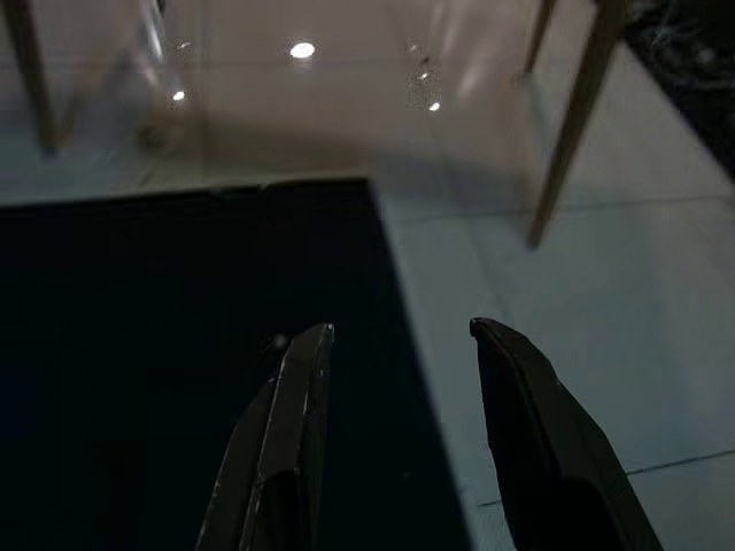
[request] The spot at (x=33, y=31) is how far from the camera? [centimeters] A rough figure will do. Leave out the unit.
[reply] 82
[request] I need to know: is the spot at (x=558, y=412) nearer the camera than the spot at (x=613, y=312) is? Reply YES or NO.
[reply] YES.
[request] Camera-to-spot at (x=556, y=409) range? [centimeters] A rough figure will do. Leave out the unit.
[reply] 8
[request] Could you work out the distance between the spot at (x=33, y=31) and the spot at (x=556, y=409)? [centimeters] A rough figure will do. Leave out the unit.
[reply] 105
